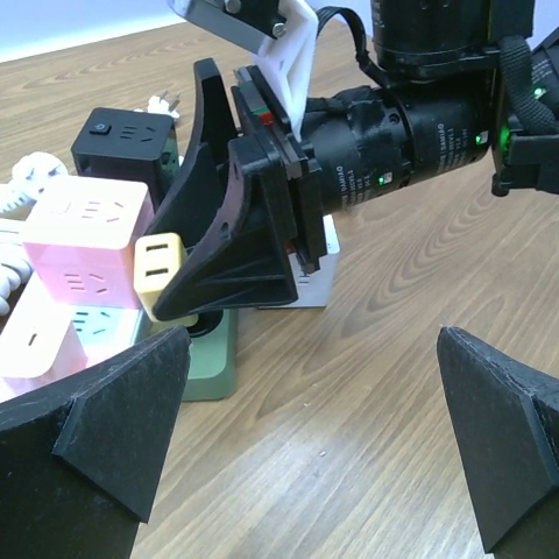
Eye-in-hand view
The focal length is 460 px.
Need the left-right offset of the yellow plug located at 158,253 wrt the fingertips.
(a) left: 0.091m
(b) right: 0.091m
a
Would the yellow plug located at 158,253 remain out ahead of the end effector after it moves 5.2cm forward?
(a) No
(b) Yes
b
